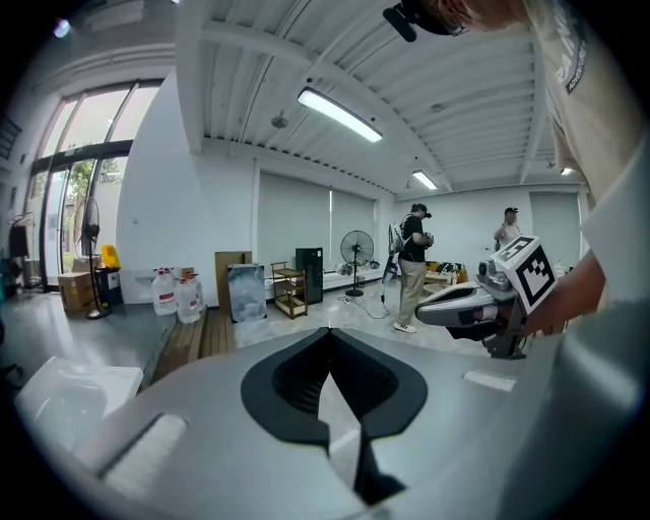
Roughly how much farther back than the person near <415, 267> is the fan near <358, 255>?
a. 1.75 m
b. 0.40 m
c. 0.65 m
d. 1.07 m
a. 1.75 m
Who is nearer to the camera, point <311, 164> or point <193, 176>?
a. point <193, 176>
b. point <311, 164>
a. point <193, 176>
i need the depth for point <238, 244>
a. 3.44 m
b. 1.56 m
c. 1.05 m
d. 2.32 m
d. 2.32 m
How much farther from the viewer is point <382, 206> than point <191, 193>?
a. 2.68 m
b. 0.60 m
c. 1.27 m
d. 0.28 m
a. 2.68 m
What's the length of the vector from the person near <415, 267> to point <238, 244>?
a. 2.59 m
b. 4.46 m
a. 2.59 m
depth from camera for point <437, 272>
a. 5.64 m
b. 3.61 m
b. 3.61 m
From point <466, 232>, how far is the fan near <358, 255>?
a. 12.01 m
b. 3.10 m
c. 6.10 m
d. 1.58 m
b. 3.10 m
